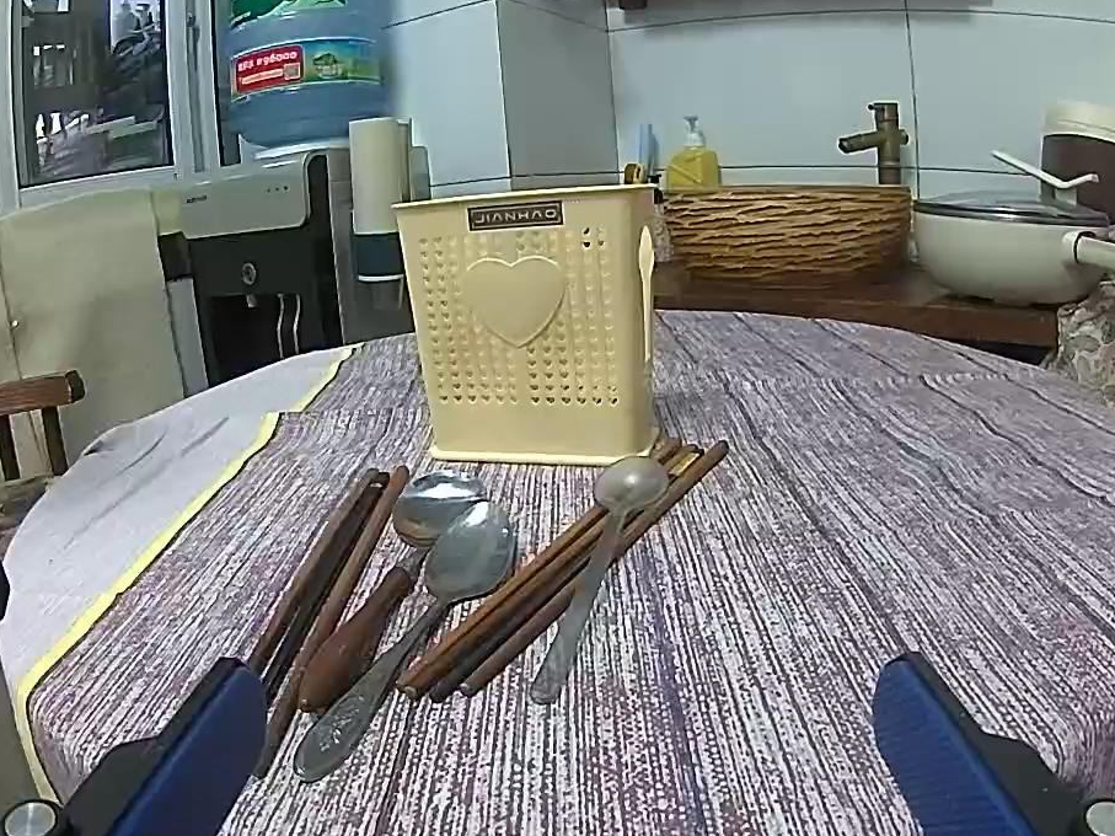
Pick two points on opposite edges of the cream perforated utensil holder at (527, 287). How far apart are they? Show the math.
Physical size ≈ 13.4 cm
Edges: (415, 332), (651, 323)
Size in pixels = √((651 − 415)² + (332 − 323)²) = 236 px
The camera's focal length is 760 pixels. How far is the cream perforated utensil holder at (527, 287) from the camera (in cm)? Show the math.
Distance = focal length × physical size ÷ size in pixels = 760 × 13.4 ÷ 236 = 43.2 cm
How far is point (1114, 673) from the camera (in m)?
0.201
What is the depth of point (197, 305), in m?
1.143
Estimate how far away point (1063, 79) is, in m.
0.983
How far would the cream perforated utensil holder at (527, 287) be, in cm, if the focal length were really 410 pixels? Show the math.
Distance = focal length × physical size ÷ size in pixels = 410 × 13.4 ÷ 236 = 23.3 cm
